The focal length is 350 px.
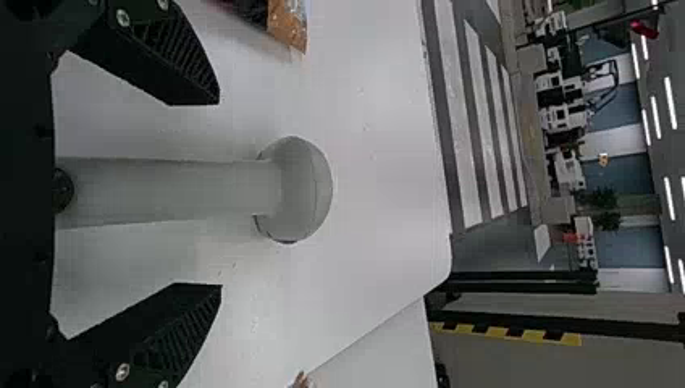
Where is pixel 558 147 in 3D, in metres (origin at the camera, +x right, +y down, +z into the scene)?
(4.772, -1.013, 7.921)

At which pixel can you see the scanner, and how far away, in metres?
(299, 189), 0.225 metres

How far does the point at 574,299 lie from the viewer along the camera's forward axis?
88.43 inches

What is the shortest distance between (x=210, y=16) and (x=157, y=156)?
113 millimetres

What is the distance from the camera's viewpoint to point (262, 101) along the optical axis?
0.281 m

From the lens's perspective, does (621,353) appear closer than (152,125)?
No

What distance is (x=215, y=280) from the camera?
22.9 centimetres

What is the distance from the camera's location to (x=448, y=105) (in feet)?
10.020

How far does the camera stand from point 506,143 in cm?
493.5

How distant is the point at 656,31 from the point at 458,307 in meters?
5.395

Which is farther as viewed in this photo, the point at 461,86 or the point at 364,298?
the point at 461,86

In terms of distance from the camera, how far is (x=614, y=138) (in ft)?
40.231

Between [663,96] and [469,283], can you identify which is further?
[663,96]

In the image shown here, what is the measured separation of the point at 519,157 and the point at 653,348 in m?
4.382

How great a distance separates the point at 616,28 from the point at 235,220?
22.234ft

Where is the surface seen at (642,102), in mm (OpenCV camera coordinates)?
(9489, -2901, 11223)

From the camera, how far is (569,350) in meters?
1.827

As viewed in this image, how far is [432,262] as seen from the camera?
0.512 metres
